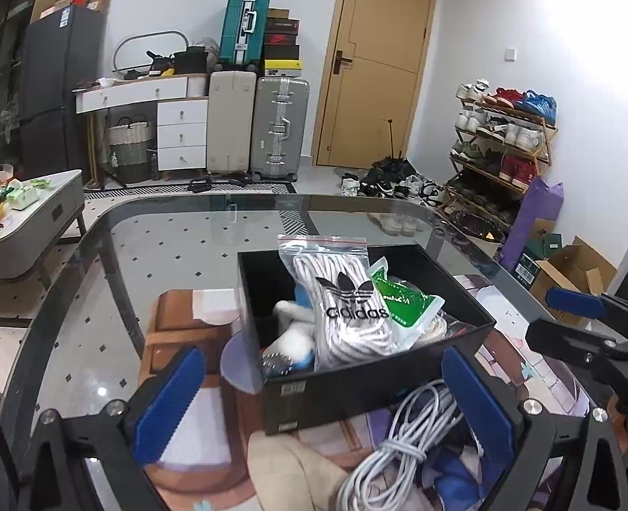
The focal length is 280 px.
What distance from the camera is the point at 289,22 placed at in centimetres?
148.2

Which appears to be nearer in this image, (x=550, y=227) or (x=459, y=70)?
(x=550, y=227)

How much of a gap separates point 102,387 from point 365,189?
70.00 inches

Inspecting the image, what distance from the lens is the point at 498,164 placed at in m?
1.407

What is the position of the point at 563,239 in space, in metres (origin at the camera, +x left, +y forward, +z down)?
(-1.389, 1.124, -0.105)

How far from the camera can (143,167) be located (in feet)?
5.561

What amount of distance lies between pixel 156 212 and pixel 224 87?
1.447 metres

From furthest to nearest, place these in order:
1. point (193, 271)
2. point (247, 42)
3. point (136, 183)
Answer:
point (136, 183), point (247, 42), point (193, 271)

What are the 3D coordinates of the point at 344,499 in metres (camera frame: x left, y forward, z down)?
(-0.017, 0.121, 0.143)

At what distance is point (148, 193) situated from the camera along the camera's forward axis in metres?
1.574

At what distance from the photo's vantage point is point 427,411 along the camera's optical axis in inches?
6.15

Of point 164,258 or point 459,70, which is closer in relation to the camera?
point 164,258

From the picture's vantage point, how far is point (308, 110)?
2192 millimetres

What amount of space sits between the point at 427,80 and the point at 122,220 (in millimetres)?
2770

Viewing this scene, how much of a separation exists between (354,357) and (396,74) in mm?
2708

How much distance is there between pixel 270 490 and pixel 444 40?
9.752 feet

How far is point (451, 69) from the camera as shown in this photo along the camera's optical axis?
73.29 inches

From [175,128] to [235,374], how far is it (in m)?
1.864

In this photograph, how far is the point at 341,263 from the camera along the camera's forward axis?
217mm

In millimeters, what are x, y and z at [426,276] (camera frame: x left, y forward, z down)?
(-107, 255, 20)

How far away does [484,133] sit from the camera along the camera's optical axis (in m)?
1.350

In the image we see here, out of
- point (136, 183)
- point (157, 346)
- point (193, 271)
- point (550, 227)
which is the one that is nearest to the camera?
point (157, 346)

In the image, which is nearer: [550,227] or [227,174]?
[550,227]
